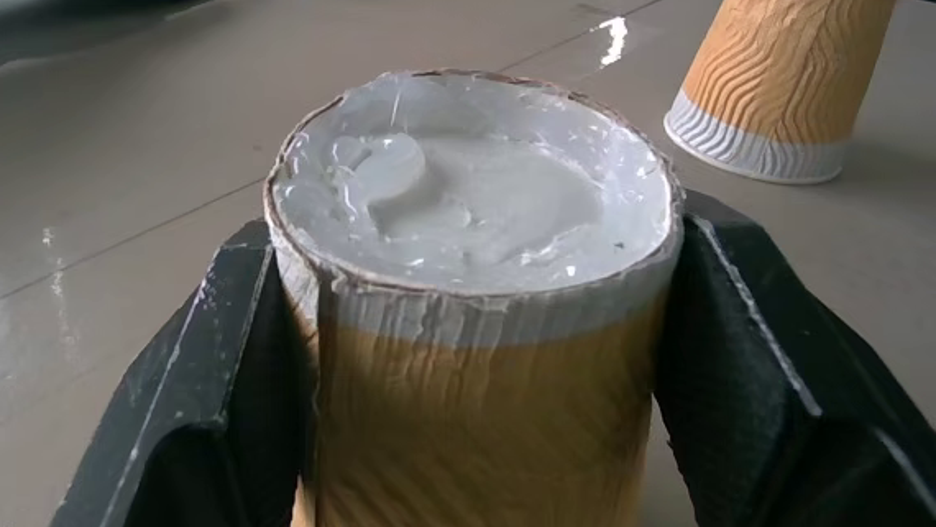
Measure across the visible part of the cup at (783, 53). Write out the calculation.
Physical span ~ 6.1 cm
Edge pixels: (709, 28), (868, 82)
Span in the image = sqrt((868 - 709)**2 + (82 - 28)**2) = 168 px
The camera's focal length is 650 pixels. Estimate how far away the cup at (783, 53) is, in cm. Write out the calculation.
Depth = focal length * physical span / span in the image = 650 * 6.1 / 168 = 23.6 cm
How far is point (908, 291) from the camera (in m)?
0.203
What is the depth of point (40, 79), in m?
0.277
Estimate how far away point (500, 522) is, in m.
0.074
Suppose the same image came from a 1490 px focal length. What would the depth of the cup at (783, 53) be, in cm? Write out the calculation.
Depth = focal length * physical span / span in the image = 1490 * 6.1 / 168 = 54.1 cm
